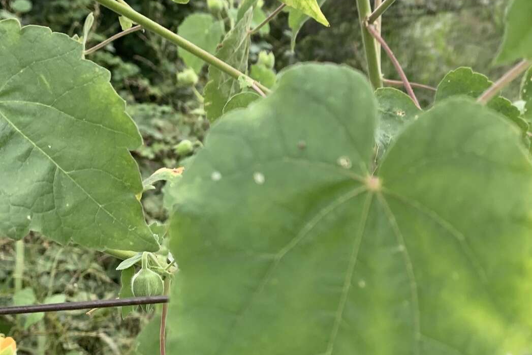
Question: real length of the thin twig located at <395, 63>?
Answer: around 0.04 m

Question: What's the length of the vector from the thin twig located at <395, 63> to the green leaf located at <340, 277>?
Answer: around 0.19 m

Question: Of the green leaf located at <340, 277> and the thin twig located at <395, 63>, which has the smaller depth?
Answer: the green leaf

